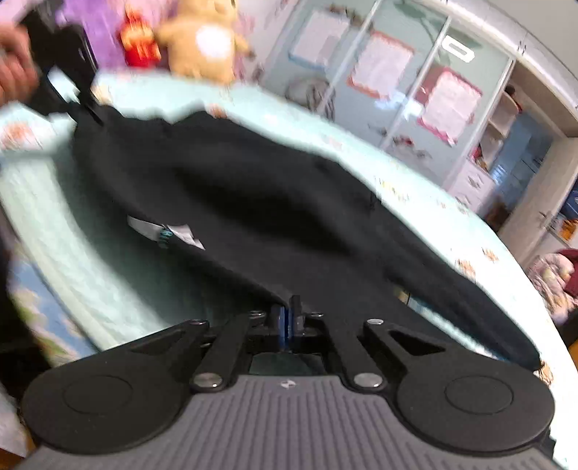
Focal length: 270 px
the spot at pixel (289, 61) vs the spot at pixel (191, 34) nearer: the spot at pixel (191, 34)
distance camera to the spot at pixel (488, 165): 2.08 m
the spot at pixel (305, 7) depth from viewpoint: 1.91 m
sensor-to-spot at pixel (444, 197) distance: 1.20 m
